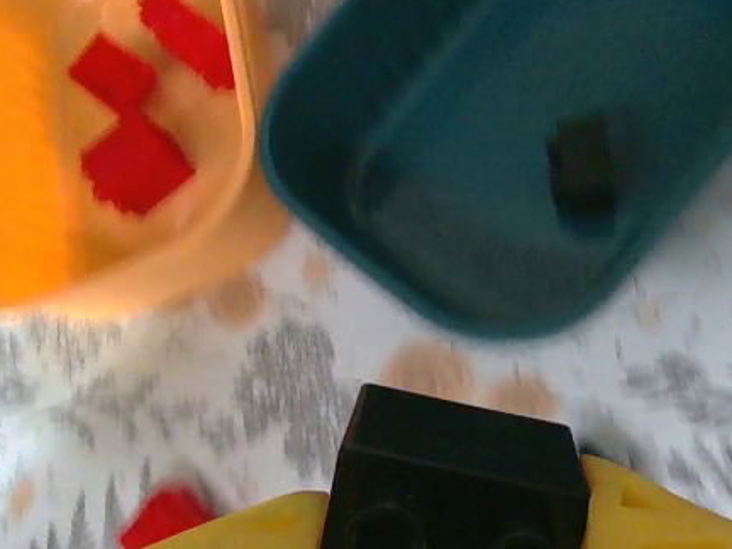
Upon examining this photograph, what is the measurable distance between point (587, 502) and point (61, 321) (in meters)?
0.348

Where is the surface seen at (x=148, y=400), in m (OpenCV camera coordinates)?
(-0.105, 0.061, 0.334)

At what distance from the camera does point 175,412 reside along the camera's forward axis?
326mm

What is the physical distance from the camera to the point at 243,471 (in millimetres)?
305

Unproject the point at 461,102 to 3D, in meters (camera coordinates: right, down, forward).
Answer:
(0.046, -0.083, 0.315)

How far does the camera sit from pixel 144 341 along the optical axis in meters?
0.344

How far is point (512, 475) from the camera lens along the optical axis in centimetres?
7.3

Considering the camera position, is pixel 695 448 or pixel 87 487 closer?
pixel 695 448

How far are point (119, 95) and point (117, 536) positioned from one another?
22.4 centimetres

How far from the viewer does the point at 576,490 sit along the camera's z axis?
7.3 cm

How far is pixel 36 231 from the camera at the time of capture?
36.1 cm

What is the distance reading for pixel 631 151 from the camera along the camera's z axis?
279 mm

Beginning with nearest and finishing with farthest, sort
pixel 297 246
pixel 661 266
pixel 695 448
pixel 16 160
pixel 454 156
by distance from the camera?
1. pixel 695 448
2. pixel 661 266
3. pixel 454 156
4. pixel 297 246
5. pixel 16 160

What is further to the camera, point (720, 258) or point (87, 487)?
point (87, 487)

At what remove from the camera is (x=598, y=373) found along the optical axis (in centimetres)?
26.2

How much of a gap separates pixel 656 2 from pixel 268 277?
0.740ft

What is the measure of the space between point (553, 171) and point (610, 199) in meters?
0.026
